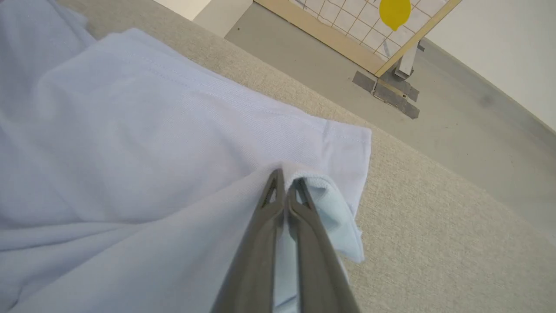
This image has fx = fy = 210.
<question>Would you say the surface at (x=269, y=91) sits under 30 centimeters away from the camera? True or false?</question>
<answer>true</answer>
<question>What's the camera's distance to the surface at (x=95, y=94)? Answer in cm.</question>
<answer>14.4 centimeters</answer>
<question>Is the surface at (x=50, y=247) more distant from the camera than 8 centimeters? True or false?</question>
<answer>true</answer>
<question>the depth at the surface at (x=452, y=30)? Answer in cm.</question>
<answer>65.1 centimeters</answer>
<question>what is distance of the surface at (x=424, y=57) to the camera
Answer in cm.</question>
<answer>76.9 centimeters</answer>
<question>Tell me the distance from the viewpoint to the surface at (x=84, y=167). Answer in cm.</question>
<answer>13.6 centimeters</answer>
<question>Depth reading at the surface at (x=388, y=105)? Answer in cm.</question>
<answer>70.4 centimeters</answer>
